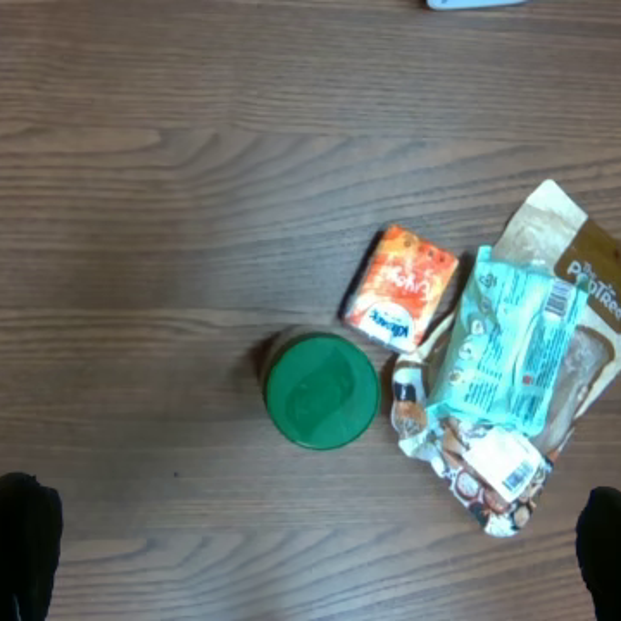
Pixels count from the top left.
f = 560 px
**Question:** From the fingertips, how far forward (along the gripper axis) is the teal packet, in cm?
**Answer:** 26.5 cm

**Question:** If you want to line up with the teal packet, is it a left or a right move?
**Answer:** right

